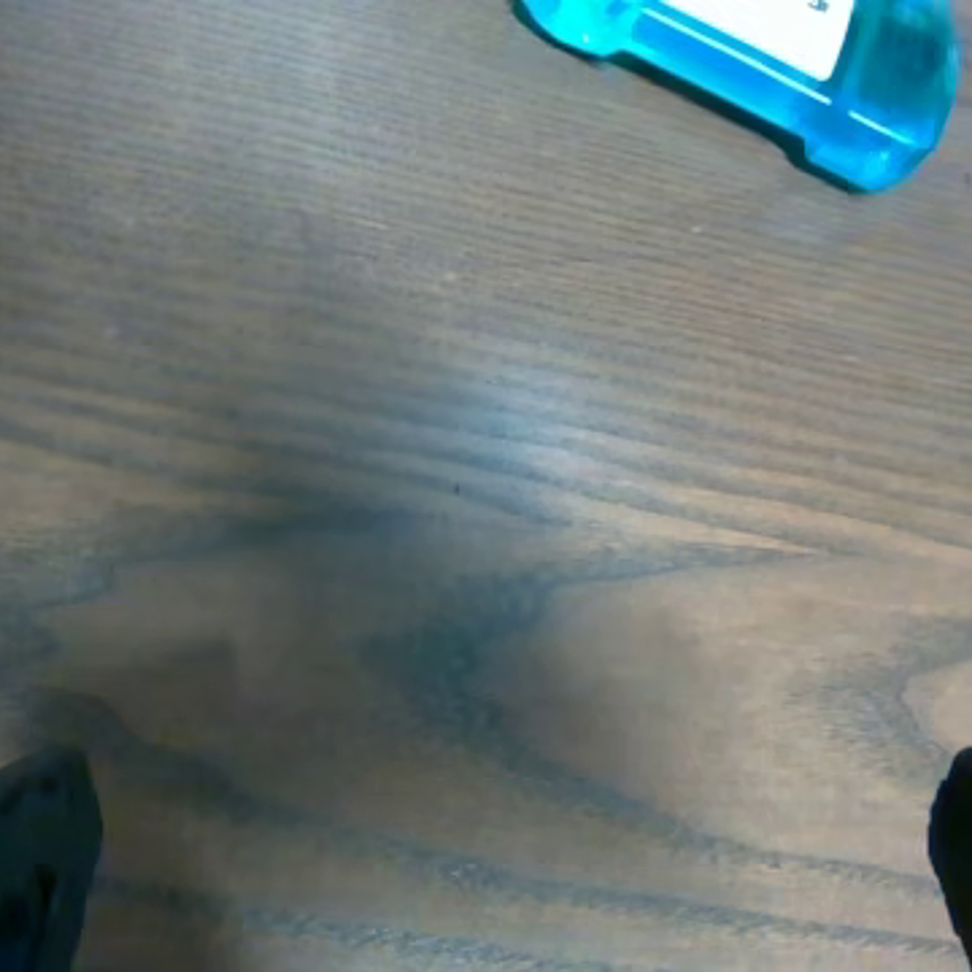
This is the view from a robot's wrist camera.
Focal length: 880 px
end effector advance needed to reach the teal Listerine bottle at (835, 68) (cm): 21
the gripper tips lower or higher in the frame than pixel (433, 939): higher
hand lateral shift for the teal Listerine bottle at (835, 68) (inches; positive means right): +4
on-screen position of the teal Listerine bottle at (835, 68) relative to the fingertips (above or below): above
